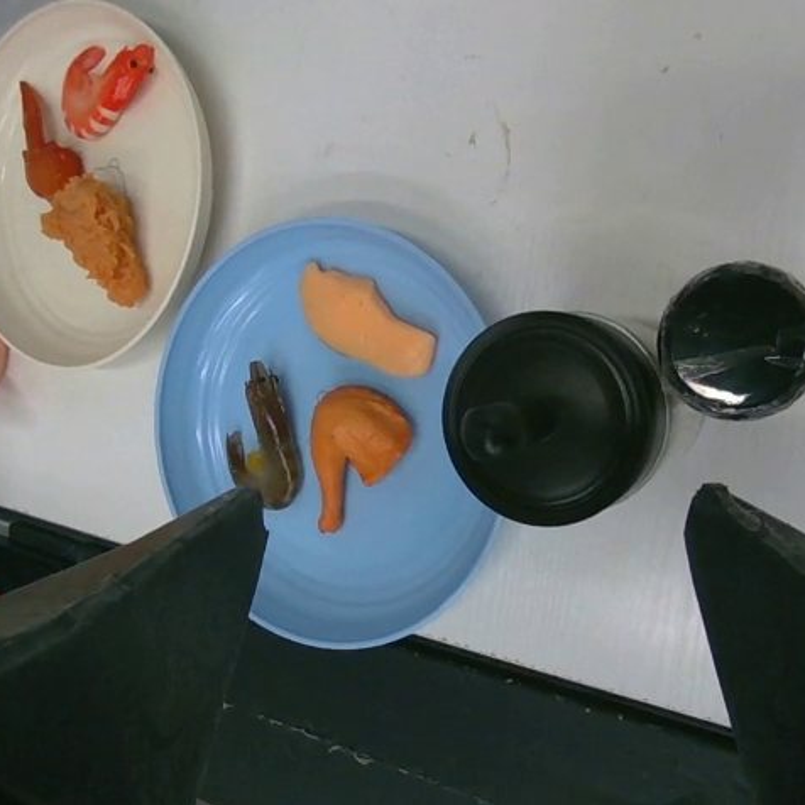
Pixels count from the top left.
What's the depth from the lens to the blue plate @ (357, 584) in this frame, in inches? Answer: Its depth is about 14.1 in.
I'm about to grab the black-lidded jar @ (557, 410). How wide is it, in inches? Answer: I'd put it at 2.5 in.
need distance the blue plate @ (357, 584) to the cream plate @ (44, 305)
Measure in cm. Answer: About 26.6 cm apart.
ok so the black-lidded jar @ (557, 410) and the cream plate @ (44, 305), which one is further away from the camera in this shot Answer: The cream plate is more distant.
